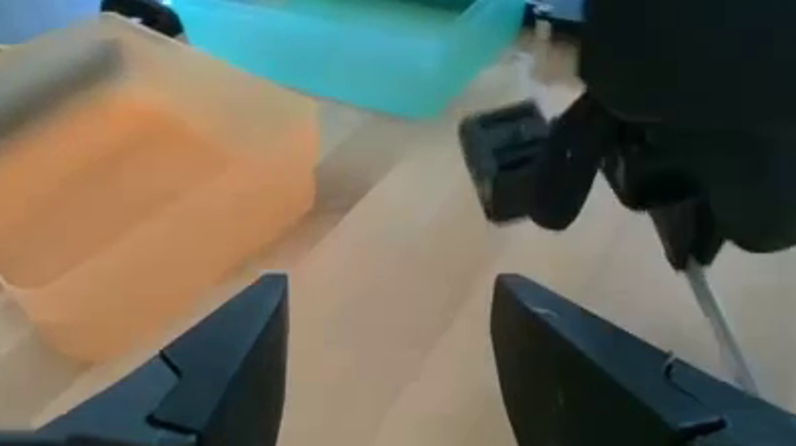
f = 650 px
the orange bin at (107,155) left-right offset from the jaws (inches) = left by 6.9
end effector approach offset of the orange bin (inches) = 14.3
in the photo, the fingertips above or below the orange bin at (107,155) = below
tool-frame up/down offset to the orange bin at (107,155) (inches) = down by 2.9
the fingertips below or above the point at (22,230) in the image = below
